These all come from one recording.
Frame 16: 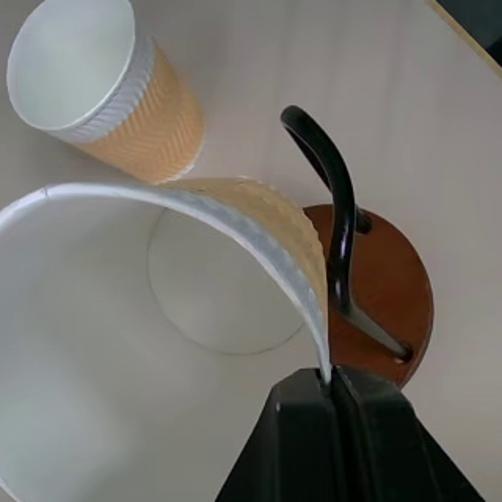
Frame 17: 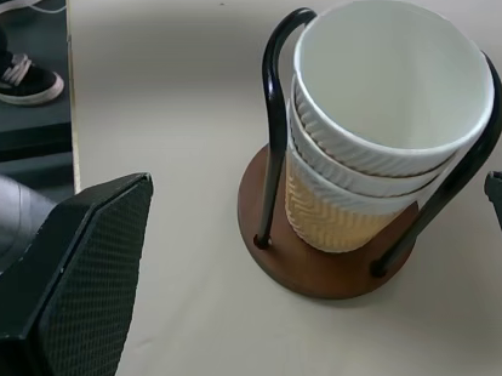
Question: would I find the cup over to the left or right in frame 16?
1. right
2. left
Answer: 2. left

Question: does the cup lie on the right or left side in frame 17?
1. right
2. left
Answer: 1. right

